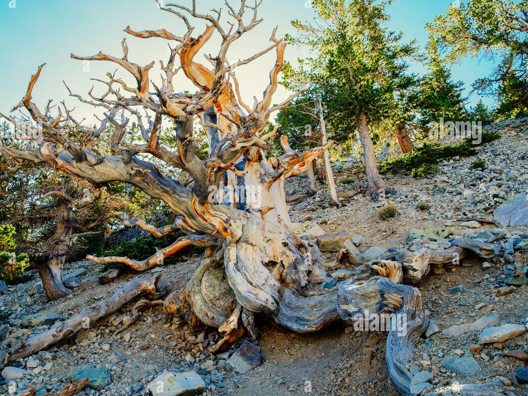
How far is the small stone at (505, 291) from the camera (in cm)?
453.5
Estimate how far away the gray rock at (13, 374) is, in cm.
527.0
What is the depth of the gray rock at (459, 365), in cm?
340.0
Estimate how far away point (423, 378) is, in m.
3.371
